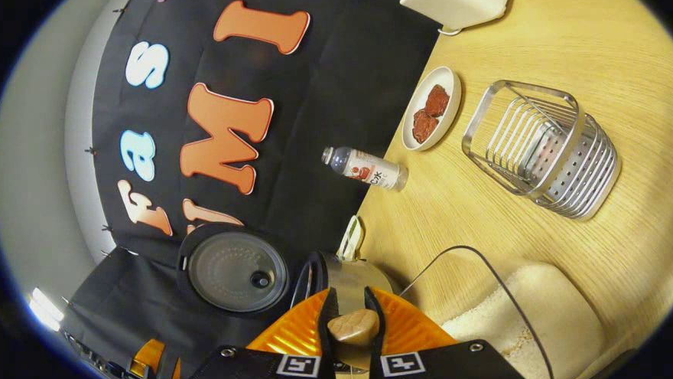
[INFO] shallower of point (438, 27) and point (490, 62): point (490, 62)
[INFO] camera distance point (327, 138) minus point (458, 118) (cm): 35
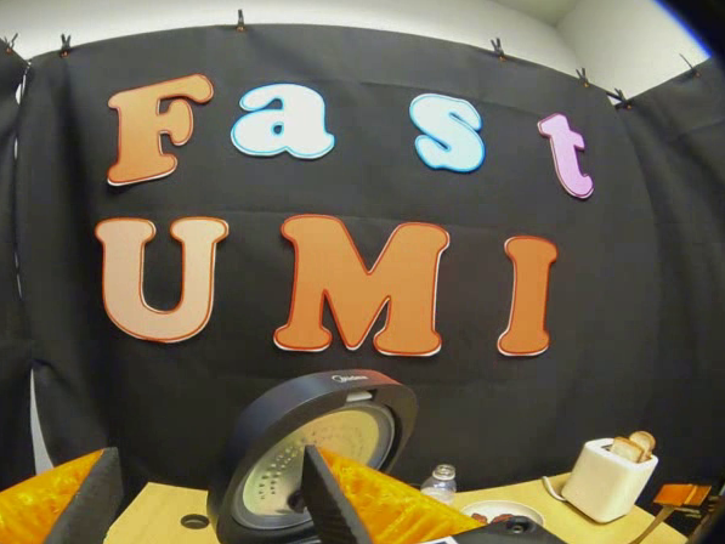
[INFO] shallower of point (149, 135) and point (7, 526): point (7, 526)
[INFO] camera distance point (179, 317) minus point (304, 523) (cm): 39
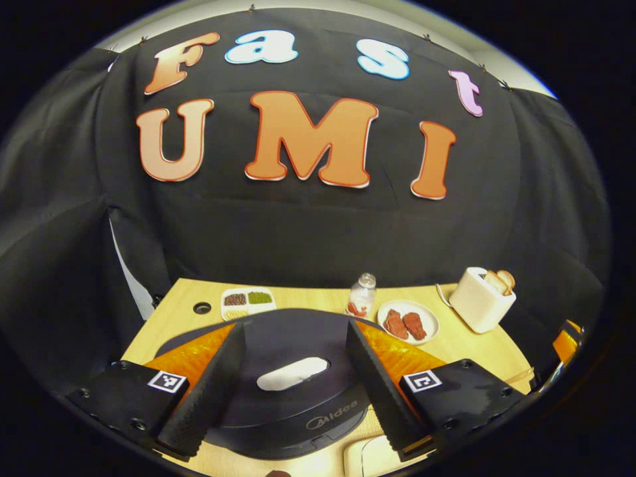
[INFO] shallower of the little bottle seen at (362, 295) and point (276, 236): little bottle seen at (362, 295)
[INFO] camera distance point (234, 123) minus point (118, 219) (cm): -9
